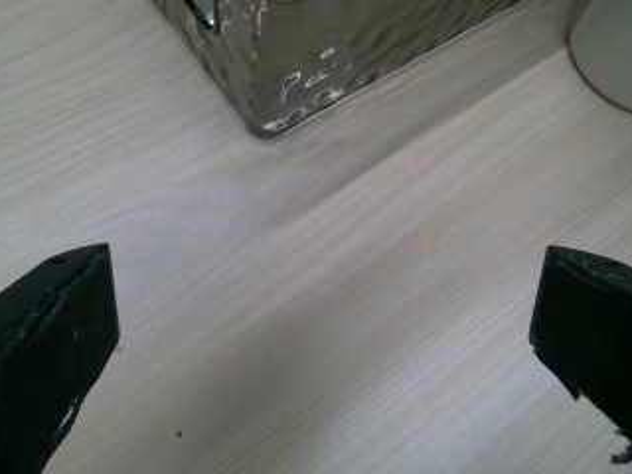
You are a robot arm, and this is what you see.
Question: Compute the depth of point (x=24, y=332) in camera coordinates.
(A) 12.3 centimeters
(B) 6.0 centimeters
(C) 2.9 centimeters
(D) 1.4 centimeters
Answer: (B) 6.0 centimeters

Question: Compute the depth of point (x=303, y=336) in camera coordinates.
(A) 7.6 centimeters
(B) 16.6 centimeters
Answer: (B) 16.6 centimeters

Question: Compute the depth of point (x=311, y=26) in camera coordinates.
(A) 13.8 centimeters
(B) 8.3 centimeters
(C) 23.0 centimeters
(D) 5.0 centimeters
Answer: (A) 13.8 centimeters

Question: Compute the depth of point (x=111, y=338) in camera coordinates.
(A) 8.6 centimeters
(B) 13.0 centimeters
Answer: (A) 8.6 centimeters

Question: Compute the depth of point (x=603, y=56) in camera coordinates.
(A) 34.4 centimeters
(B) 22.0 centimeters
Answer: (B) 22.0 centimeters

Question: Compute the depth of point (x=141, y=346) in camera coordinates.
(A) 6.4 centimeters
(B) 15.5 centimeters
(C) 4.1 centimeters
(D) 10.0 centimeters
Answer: (B) 15.5 centimeters

